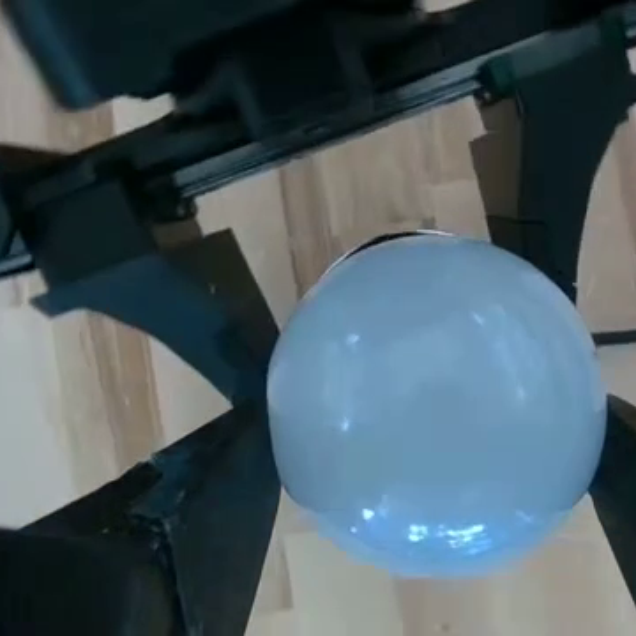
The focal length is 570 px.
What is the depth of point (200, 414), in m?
0.233
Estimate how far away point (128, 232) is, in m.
0.098
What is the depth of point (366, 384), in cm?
8.7
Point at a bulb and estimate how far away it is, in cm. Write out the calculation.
Location: (439, 394)
Edges: (436, 235), (436, 575)
Span in the image = 575 - 235 = 340 px
True span ≈ 5.4 cm
Distance = focal length * true span / span in the image = 570 * 5.4 / 340 = 9.1 cm
